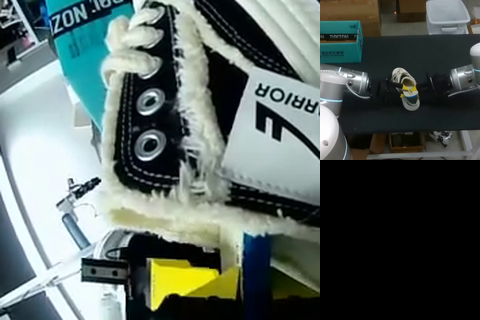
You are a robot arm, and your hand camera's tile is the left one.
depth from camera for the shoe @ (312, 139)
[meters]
~0.078 meters

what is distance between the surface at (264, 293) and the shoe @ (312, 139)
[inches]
~2.1 inches

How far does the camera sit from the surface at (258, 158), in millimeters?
~85 millimeters

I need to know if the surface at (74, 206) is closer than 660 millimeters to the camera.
no

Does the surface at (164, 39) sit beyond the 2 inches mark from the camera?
yes

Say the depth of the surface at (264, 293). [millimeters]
~82 millimeters

